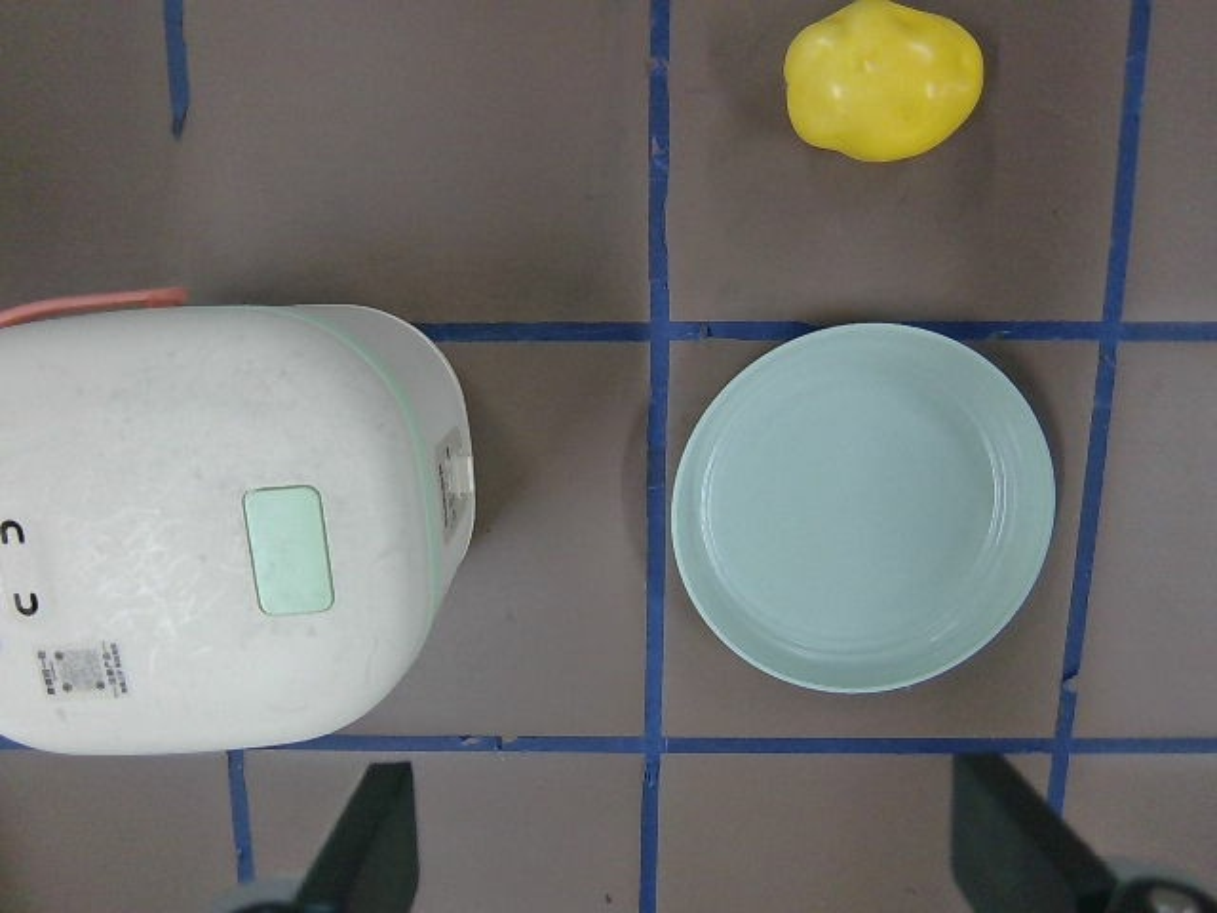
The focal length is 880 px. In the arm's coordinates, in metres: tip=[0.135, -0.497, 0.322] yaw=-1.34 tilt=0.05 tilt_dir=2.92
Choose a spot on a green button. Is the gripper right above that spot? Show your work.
Green button: at (286, 522)
Spot straight below the gripper: (649, 478)
Error right in the image ≈ -0.128 m
Error up in the image ≈ 0.019 m (as if seen from straight overhead; perspective puts the point's pixel below the landing spot)
Image right, in the arm's axes = (cos(yaw), sin(yaw)) = (cos(-1.34), sin(-1.34)) = (0.229, -0.973)
Image up, in the arm's axes = (-sin(yaw), cos(yaw)) = (0.973, 0.229)
Move = error right × image right + error up × image up = -0.128 × (0.229, -0.973) + 0.019 × (0.973, 0.229) = (-0.011, 0.129) m
Target = tip + move = (0.135, -0.497) + (-0.011, 0.129) = (0.124, -0.368) m
Distance to move = √((-0.011)² + 0.129²) = 0.129 m
Lined up (within 0.02 m)? 0.129 ≥ 0.02, so no
